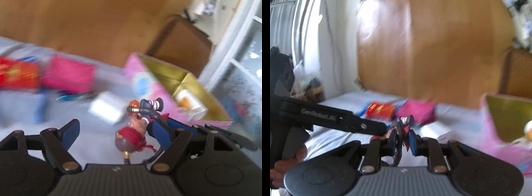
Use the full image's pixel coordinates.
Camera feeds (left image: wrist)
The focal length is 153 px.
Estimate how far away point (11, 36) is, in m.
0.352
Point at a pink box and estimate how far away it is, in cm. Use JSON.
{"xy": [152, 85], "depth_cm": 34.3}
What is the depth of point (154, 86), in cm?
33.6
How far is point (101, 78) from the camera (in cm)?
39.2
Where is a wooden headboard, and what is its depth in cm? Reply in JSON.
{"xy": [77, 1], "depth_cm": 35.0}
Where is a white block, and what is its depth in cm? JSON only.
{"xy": [106, 108], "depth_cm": 26.3}
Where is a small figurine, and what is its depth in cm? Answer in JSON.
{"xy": [133, 134], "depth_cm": 13.8}
